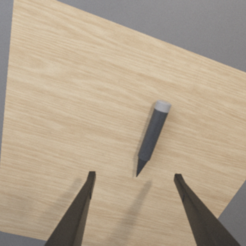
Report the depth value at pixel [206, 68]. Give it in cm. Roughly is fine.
18 centimeters.
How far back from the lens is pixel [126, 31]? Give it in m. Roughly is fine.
0.17 meters.
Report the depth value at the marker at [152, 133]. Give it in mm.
192 millimeters.
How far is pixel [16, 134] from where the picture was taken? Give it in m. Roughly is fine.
0.21 meters.
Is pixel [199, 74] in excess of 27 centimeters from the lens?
No.
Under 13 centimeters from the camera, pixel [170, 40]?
No.
